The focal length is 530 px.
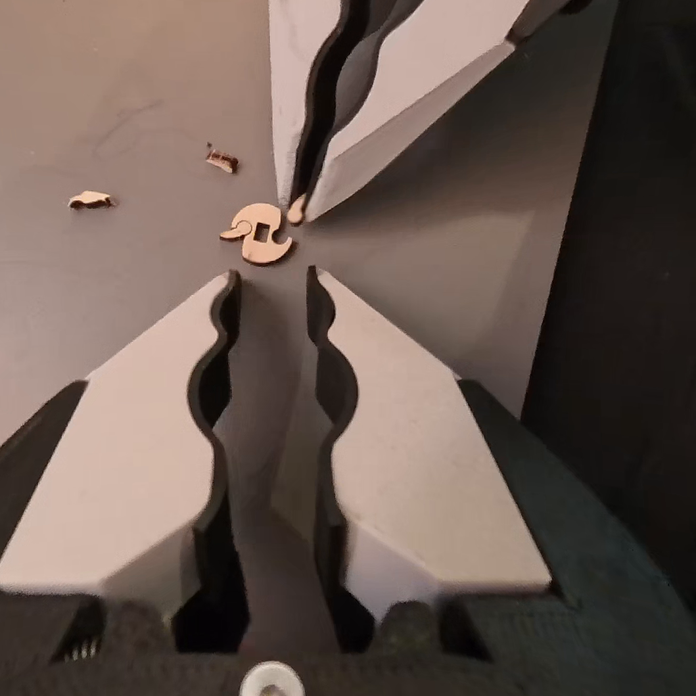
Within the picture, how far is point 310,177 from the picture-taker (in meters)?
0.147

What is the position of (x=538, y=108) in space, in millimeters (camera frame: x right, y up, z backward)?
(60, 78, -181)

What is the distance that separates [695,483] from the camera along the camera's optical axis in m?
0.179

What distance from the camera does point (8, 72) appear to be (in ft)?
0.481

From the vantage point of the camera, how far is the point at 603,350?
17.6 centimetres

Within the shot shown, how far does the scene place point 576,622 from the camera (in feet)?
0.210

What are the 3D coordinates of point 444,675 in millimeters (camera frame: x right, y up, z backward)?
(9, -31, -54)

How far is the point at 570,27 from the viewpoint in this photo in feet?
0.616

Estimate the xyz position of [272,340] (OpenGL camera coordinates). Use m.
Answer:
(-0.023, 0.002, -0.152)

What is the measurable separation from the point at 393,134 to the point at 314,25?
0.100 ft

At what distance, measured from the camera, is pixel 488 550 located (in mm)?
70

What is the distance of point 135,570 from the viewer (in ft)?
0.203

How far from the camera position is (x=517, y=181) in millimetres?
175
